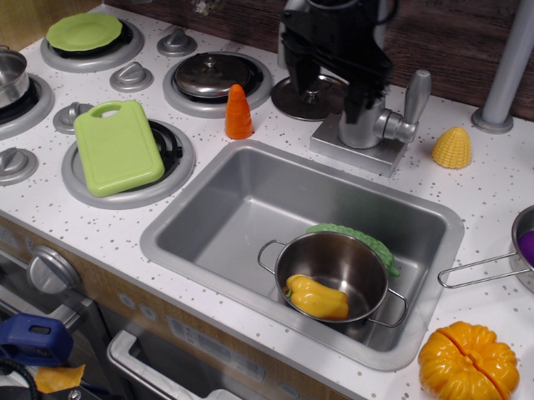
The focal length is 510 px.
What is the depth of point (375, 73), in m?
0.369
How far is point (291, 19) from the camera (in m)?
0.392
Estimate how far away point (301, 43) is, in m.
0.403
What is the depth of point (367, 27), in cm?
37.5
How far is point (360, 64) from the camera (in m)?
0.362
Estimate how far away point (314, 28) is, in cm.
36.8
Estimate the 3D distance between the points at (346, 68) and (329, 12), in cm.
5.2
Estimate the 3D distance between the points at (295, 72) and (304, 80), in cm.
1.6
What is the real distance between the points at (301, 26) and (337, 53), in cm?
4.1
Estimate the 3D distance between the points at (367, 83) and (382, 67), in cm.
1.7
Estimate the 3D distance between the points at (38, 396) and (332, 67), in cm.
29.6
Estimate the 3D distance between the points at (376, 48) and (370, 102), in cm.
5.6
